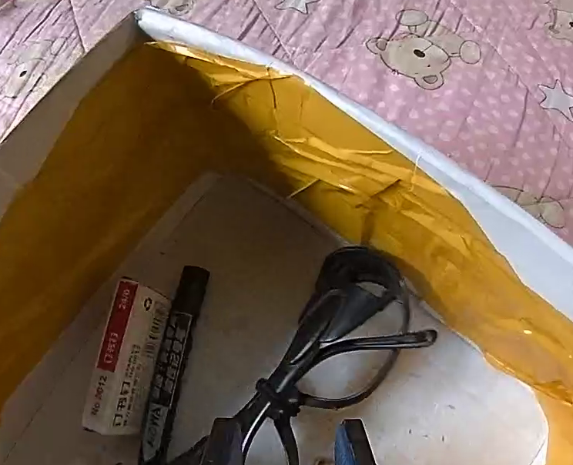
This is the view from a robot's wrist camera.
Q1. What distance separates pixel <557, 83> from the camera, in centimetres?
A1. 25.0 cm

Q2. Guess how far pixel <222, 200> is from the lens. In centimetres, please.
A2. 24.5 cm

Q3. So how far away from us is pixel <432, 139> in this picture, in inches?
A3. 9.7 in

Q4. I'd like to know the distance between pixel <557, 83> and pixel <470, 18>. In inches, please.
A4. 2.8 in

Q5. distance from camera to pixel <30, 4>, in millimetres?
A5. 387 mm

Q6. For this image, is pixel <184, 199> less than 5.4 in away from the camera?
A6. no

